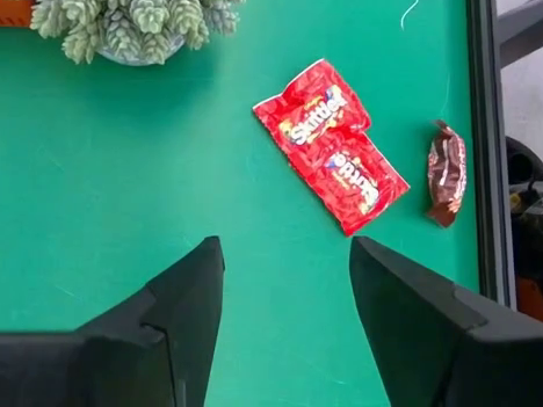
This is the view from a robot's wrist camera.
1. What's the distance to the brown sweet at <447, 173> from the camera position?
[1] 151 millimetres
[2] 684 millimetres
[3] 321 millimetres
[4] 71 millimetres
[3]
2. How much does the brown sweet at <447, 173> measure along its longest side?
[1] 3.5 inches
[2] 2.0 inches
[1]
